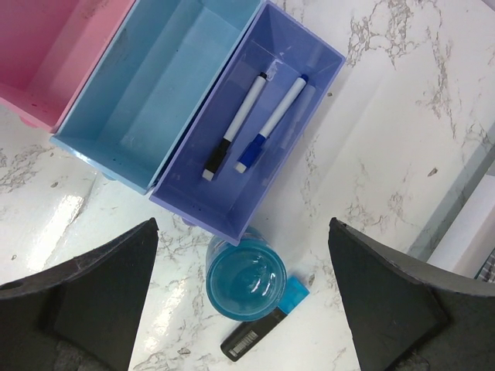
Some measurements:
**Question:** For the pink tray at (54, 40), what's the left/right correction for the gripper? Roughly is fine.
**Answer:** Left 17 cm.

**Question:** How far must you still advance to be level with the light blue tray at (165, 57)? Roughly is fine.
**Answer:** 19 cm.

**Question:** Along the gripper's pointing direction, how far is the fingertip plane from the pink tray at (54, 40)? Roughly is fine.
**Answer:** 19 cm.

**Question:** Does the light blue tray at (165, 57) appear on the left or right relative to the tool tip?
**Answer:** Left.

